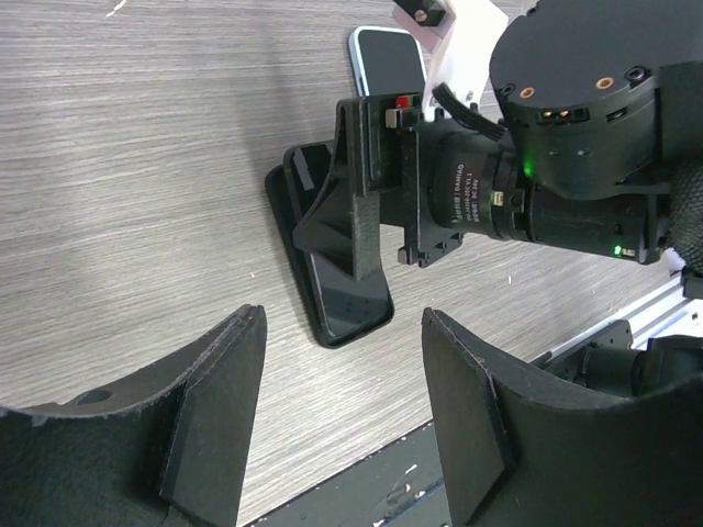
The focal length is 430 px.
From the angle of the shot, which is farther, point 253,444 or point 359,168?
point 253,444

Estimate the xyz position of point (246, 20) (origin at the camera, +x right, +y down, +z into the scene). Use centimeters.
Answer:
(-8.2, -19.0, 33.1)

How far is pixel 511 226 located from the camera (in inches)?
8.36

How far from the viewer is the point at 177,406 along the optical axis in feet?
0.241

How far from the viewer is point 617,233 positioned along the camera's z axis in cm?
18.2

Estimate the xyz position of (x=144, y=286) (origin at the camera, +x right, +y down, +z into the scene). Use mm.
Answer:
(-138, 13, 285)

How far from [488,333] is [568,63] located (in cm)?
34.8

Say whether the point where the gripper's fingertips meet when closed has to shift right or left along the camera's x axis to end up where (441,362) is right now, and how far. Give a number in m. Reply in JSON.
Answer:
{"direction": "right", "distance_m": 0.028}

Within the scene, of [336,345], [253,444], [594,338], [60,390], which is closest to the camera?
[60,390]

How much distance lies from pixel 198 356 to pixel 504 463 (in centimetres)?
6.7

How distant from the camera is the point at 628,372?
463 mm

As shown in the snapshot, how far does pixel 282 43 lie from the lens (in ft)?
1.134

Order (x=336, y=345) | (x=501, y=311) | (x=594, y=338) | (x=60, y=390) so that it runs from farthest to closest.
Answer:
1. (x=594, y=338)
2. (x=501, y=311)
3. (x=336, y=345)
4. (x=60, y=390)

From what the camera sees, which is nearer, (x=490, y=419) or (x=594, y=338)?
(x=490, y=419)

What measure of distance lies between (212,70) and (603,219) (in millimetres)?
278

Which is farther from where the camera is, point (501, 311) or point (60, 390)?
point (501, 311)

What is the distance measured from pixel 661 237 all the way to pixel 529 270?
0.314 meters

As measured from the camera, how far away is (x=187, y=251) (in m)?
0.300

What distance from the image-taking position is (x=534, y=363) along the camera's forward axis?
480 millimetres

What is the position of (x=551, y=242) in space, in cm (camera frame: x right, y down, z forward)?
(9.6, -1.1, 20.7)

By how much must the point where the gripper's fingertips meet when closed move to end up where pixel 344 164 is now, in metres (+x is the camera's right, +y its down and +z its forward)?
(-0.001, -0.074, 0.086)

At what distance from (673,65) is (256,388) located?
0.153 metres

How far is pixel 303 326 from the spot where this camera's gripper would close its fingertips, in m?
0.198

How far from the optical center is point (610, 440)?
4.8 centimetres

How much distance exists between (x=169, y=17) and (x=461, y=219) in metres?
0.252

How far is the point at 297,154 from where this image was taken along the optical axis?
0.326 m

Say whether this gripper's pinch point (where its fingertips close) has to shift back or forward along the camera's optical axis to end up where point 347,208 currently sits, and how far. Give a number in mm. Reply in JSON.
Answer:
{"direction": "forward", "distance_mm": 105}
